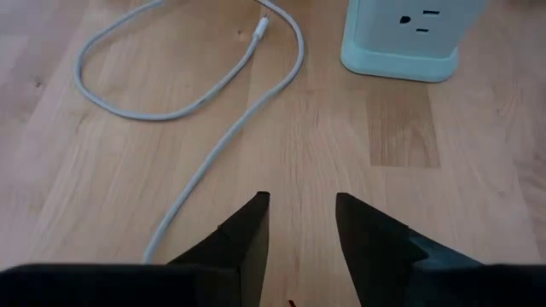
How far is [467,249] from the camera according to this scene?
15.4 cm

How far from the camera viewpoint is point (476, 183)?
16.8 cm

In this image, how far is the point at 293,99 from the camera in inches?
8.09

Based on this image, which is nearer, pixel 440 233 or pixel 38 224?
pixel 440 233

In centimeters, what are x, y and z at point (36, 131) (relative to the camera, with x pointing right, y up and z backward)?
(-18.6, 1.9, -21.3)

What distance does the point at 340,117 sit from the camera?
0.642 feet

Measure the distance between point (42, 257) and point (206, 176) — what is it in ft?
0.372

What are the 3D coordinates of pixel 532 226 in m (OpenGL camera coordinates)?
(0.147, -0.040, -0.156)

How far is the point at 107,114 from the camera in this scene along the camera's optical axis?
21.4 cm

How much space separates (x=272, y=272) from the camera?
158 mm

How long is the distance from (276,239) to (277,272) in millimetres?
19

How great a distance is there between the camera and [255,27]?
23.9 centimetres

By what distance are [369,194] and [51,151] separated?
0.754ft

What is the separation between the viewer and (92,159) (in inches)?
7.81

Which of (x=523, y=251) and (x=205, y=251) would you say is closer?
(x=205, y=251)

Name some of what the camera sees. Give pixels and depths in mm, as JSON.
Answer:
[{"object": "plug", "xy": [262, 26], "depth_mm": 233}, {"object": "charger block", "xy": [401, 35], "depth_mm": 178}]

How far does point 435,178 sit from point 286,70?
13.1cm

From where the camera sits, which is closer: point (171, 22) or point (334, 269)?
point (334, 269)
